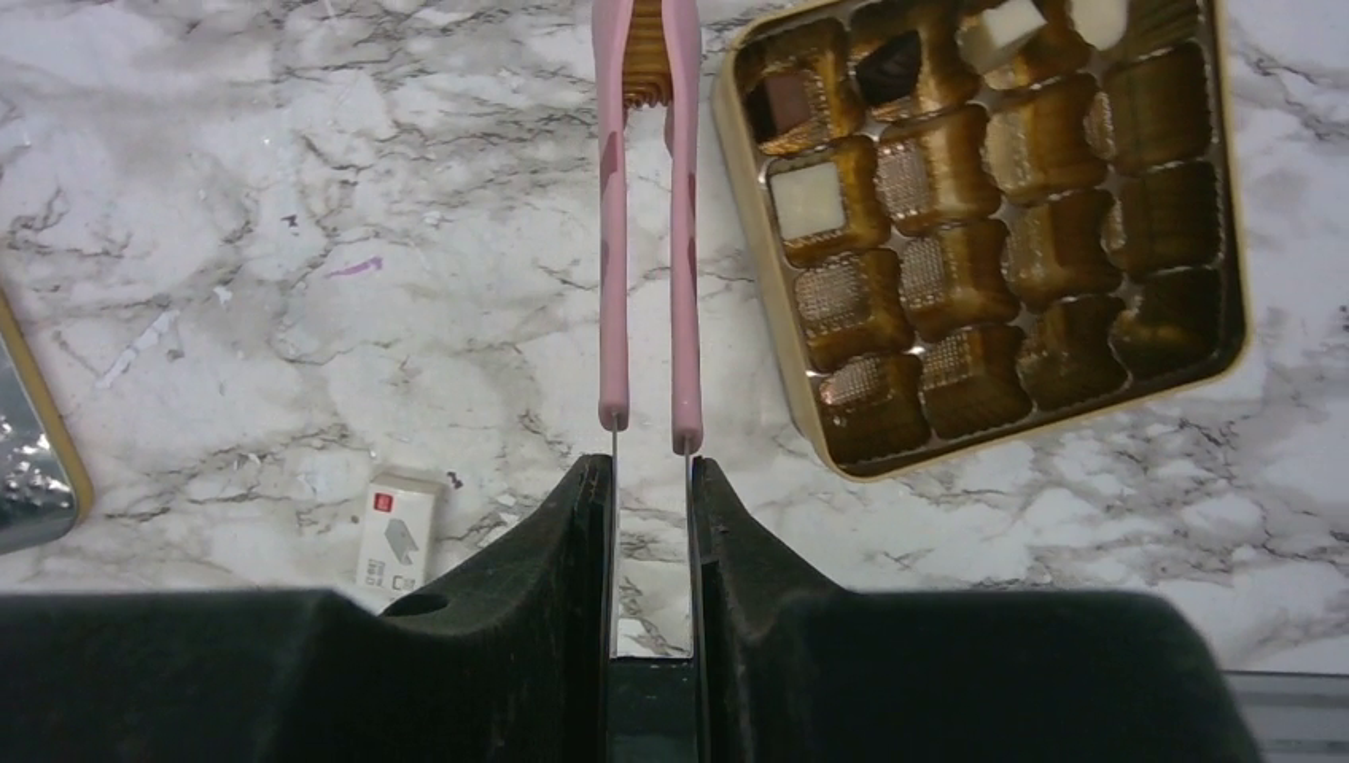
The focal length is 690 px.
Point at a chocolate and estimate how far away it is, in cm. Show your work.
Pixel: (891, 64)
Opposite edges: (859, 87), (921, 57)
Size in pixels = sqrt((921 - 859)**2 + (87 - 57)**2) = 69 px
Physical size ~ 2.8 cm
Distance from the camera = focal length * physical size / size in pixels = 690 * 2.8 / 69 = 28.0 cm
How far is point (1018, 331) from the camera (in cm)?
27.6
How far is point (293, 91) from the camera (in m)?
0.291
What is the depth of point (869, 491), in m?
0.343
